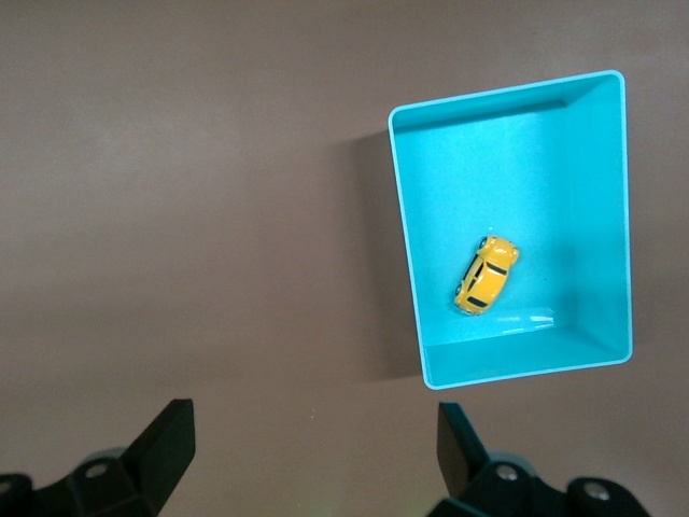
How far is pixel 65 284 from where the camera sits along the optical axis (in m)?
0.578

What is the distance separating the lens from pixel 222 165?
0.543m

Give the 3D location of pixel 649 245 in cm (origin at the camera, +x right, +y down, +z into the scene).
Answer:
(40.4, -2.0, 55.0)

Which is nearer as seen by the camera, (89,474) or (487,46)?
(89,474)

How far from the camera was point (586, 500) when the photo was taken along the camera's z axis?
9.3 cm

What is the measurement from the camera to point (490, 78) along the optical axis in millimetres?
516

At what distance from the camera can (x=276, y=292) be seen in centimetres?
57.4

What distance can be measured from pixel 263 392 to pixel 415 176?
0.372 meters

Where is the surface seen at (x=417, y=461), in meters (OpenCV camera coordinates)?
(0.104, 0.300, 0.618)

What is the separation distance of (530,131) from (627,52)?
5.75 inches

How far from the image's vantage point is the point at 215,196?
21.69 inches

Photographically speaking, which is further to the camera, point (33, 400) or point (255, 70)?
point (33, 400)

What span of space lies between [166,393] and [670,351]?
0.720m

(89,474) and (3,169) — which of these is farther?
(3,169)

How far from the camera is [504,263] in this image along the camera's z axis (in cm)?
52.9

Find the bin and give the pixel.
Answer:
(406,227)

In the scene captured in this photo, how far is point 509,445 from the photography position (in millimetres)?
609

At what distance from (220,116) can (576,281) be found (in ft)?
1.699
